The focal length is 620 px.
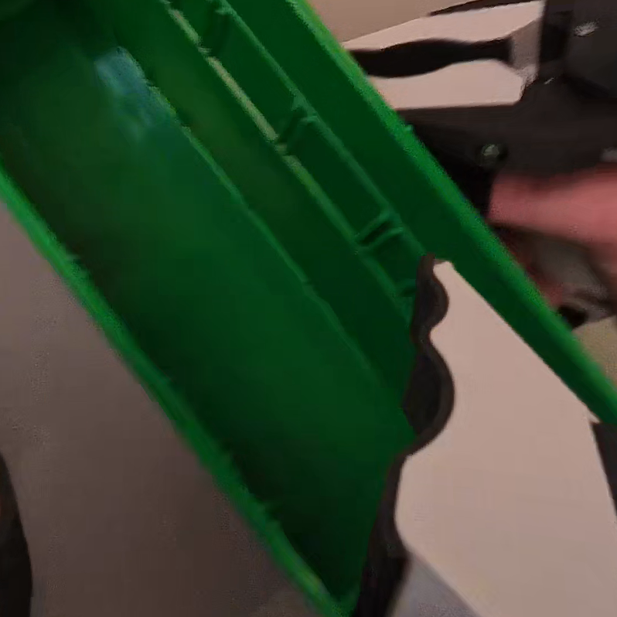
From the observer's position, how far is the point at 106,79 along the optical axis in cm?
26.8

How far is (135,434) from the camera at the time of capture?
0.246 metres

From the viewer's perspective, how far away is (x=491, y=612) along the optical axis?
0.067 m

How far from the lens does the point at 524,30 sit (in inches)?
8.82
